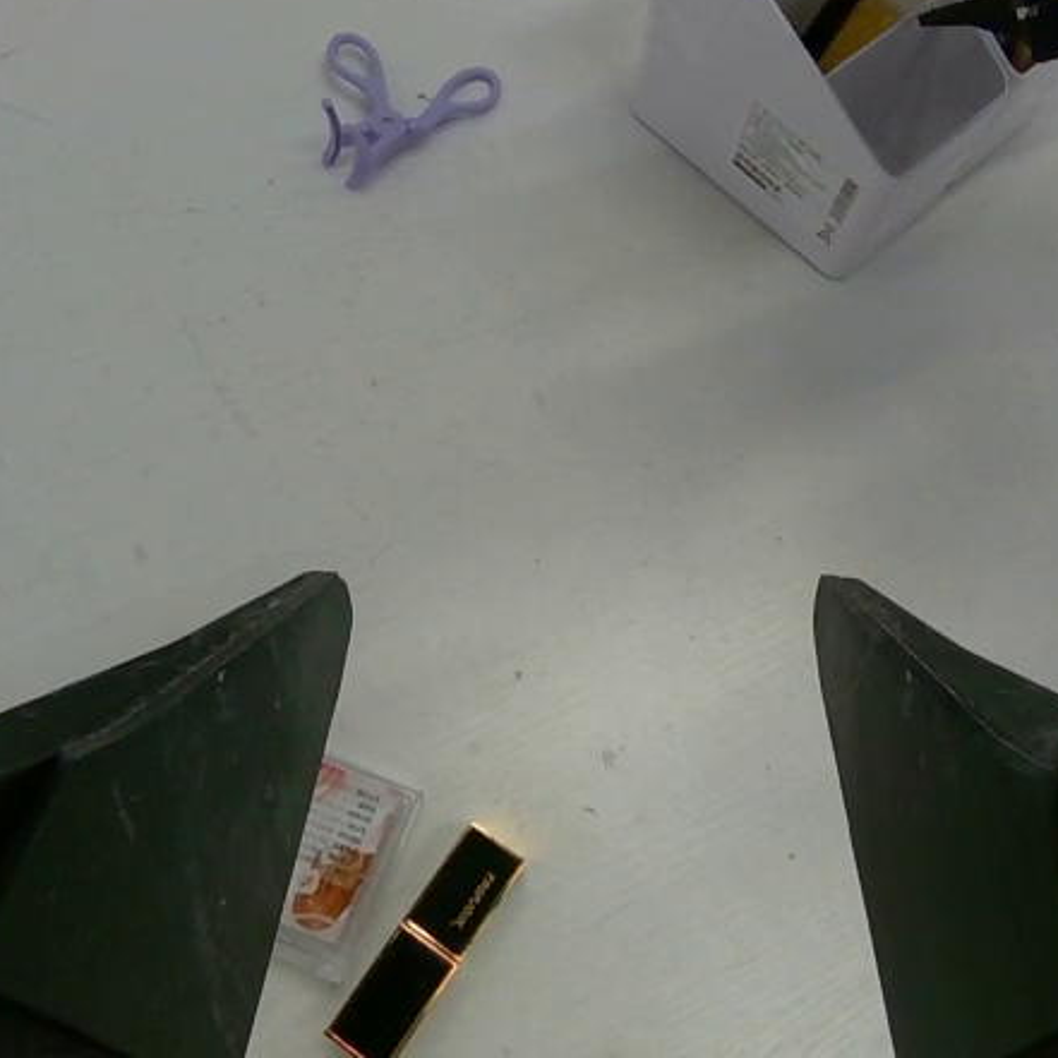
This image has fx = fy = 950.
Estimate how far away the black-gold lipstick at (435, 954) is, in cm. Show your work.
Actual span ≈ 2.2 cm
Edges: (399, 929), (456, 968)
Apparent span = √((456 − 399)² + (968 − 929)²) = 69 px
Distance from the camera = focal length × actual span ÷ apparent span = 950 × 2.2 ÷ 69 = 30.3 cm
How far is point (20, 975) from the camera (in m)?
0.071
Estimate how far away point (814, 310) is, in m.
0.442
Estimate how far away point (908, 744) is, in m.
0.103
